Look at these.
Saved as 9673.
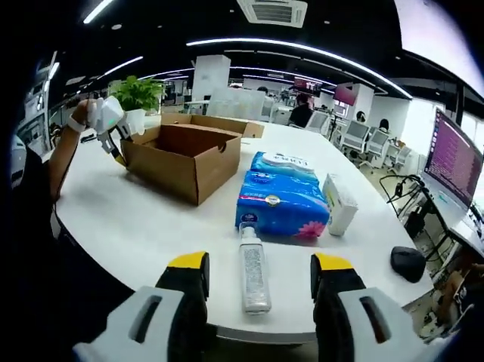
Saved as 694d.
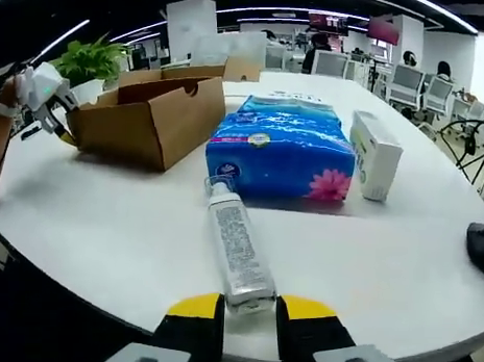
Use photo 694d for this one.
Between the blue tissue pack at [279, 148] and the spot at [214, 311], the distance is fourteen centimetres.
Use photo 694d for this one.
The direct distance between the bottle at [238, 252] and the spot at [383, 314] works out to eleven centimetres.
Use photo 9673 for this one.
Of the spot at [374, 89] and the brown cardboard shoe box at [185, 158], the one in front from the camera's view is the brown cardboard shoe box at [185, 158].
